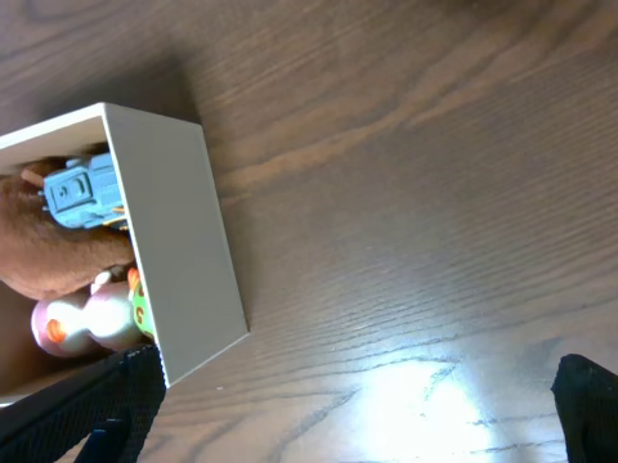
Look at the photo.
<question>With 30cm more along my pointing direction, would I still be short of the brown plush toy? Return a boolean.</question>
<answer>false</answer>
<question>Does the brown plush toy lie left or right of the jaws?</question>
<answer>left</answer>
